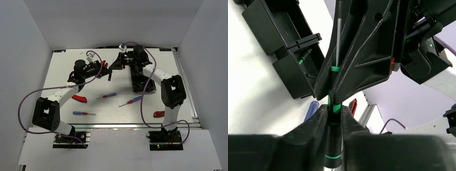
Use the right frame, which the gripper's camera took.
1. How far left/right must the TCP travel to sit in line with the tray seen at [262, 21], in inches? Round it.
left 6 in
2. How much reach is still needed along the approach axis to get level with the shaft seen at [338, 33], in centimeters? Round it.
4 cm
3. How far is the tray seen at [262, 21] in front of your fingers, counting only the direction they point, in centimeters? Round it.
23 cm
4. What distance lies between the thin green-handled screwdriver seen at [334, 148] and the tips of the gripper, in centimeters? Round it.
4 cm
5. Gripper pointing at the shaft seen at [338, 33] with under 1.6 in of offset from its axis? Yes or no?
no
